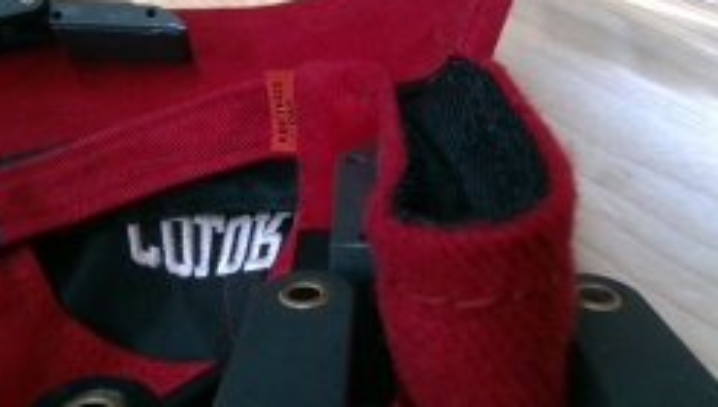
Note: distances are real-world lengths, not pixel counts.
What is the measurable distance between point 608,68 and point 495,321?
0.184 m

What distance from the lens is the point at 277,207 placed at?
0.175m

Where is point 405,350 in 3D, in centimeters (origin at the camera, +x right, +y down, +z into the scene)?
(0.5, 1.5, 6.7)

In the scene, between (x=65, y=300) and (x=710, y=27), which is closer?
(x=65, y=300)

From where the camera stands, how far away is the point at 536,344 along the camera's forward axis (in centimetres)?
6.3

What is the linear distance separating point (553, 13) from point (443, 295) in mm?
207

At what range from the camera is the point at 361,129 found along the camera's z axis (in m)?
0.141

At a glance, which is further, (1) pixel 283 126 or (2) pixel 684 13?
(2) pixel 684 13

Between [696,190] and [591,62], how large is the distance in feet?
0.198

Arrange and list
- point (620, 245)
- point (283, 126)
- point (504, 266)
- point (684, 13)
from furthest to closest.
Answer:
point (684, 13), point (620, 245), point (283, 126), point (504, 266)

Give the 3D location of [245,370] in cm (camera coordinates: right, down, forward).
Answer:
(-1.1, 1.7, 6.5)

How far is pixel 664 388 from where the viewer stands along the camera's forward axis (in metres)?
0.063

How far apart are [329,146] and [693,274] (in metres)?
0.112

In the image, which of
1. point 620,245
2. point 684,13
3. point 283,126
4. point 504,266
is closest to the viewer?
point 504,266

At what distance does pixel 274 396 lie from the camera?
61 millimetres

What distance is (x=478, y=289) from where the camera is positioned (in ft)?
0.197

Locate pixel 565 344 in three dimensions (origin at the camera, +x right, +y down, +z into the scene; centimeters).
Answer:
(2.2, 1.5, 6.7)

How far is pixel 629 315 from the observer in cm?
7.7

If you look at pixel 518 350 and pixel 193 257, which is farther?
pixel 193 257

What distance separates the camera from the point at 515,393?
64 mm

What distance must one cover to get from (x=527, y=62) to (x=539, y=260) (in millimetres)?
190

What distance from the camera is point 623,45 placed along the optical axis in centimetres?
22.0
